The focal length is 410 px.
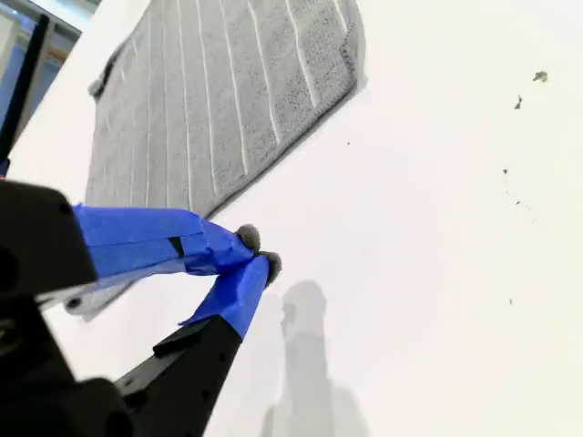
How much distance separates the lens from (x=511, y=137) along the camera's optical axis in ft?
0.387

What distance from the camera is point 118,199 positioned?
336 millimetres

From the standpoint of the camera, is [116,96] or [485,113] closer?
[485,113]

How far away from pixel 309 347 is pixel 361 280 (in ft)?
0.104

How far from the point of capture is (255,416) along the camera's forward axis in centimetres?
15.8

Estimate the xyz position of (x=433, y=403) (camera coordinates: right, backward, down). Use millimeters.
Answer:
(37, -112, 50)

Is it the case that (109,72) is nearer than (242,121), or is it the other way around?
(242,121)

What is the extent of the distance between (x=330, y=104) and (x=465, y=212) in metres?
0.083

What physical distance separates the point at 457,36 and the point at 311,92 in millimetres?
69

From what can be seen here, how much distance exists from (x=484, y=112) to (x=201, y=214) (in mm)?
153

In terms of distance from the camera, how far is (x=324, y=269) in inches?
6.08

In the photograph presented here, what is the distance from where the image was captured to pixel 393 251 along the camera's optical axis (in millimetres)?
135

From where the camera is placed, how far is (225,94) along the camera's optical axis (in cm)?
25.5

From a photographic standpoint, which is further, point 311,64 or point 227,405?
point 311,64

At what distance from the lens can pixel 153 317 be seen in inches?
9.29

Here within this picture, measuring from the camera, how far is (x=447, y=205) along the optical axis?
4.96 inches

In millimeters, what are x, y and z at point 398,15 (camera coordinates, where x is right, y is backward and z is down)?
(42, -167, -81)

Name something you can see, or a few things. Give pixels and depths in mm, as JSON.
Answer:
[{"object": "towel", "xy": [210, 101], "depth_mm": 266}, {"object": "small tag", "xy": [96, 86], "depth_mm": 492}]
